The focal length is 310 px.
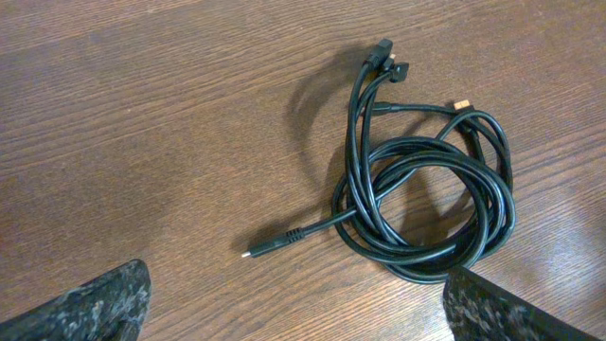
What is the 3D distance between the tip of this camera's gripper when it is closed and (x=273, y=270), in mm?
135

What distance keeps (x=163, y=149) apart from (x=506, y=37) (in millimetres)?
333

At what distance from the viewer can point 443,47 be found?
28.8 cm

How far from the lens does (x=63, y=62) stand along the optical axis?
0.831 ft

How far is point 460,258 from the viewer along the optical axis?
0.208m

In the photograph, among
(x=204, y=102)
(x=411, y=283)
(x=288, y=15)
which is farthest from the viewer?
(x=288, y=15)

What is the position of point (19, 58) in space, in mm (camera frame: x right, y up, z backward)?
(-234, 93, -251)

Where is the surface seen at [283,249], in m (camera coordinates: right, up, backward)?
(-0.015, -0.058, -0.227)

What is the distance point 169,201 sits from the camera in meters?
0.230

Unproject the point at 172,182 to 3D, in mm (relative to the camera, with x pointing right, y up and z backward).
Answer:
(-100, -9, -234)

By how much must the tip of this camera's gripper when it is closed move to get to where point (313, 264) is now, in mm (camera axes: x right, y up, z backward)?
(8, -35, -131)

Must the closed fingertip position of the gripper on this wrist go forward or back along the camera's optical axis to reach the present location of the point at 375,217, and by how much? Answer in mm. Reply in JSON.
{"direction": "forward", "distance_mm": 115}

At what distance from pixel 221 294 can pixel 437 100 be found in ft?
0.783

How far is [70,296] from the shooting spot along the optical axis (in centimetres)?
6.6

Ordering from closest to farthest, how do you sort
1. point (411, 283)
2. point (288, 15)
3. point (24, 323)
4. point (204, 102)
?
point (24, 323), point (411, 283), point (204, 102), point (288, 15)

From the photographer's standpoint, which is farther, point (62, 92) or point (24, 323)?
point (62, 92)

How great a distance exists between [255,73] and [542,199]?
0.868ft

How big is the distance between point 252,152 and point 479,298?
7.62 inches

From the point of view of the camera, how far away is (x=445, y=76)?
27.9 cm

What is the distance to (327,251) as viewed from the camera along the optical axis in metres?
0.229

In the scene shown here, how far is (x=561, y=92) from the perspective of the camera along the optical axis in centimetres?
28.5

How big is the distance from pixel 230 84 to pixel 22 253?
0.634 ft

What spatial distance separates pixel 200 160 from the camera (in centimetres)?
24.0

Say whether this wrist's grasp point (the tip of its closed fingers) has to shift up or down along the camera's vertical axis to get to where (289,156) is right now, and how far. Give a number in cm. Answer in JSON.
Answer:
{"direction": "up", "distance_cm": 4.5}

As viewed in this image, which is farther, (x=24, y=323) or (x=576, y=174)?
(x=576, y=174)

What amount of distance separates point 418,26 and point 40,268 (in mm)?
368
